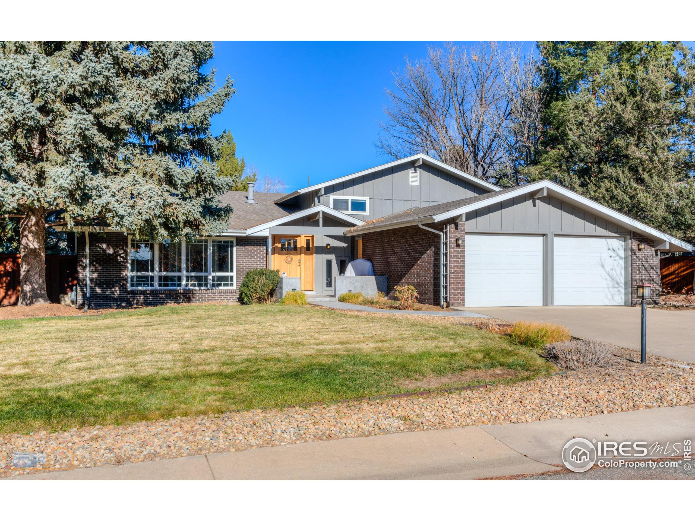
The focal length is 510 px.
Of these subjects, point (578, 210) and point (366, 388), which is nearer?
point (366, 388)

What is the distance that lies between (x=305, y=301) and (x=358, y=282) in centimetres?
240

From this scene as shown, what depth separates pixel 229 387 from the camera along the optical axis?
6.14 metres

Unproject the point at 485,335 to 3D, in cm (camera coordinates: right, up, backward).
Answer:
(262, -143, -977)

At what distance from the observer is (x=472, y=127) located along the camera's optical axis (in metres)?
33.1

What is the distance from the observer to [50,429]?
4773 millimetres

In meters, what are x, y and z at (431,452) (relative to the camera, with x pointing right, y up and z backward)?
(0.72, -1.65, -4.40)

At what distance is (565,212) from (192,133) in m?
11.8

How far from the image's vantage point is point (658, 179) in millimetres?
20406

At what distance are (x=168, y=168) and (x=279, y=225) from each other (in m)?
4.86

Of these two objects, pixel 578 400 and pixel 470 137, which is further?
pixel 470 137

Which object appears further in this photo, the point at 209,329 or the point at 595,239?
the point at 595,239

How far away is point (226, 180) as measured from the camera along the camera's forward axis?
1545 cm

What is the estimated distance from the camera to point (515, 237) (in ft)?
51.8

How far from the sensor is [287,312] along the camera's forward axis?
13.7 meters

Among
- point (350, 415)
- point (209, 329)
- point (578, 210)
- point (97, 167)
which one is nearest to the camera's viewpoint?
point (350, 415)

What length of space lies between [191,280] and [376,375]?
12.2m

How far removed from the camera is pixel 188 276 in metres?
17.5

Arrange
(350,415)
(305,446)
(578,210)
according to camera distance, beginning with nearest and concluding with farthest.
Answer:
(305,446)
(350,415)
(578,210)

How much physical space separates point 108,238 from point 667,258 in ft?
72.8

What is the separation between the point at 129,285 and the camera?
1686 centimetres

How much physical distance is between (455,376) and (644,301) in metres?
3.45

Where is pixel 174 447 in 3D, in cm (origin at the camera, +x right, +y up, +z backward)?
(-148, -160, -438)
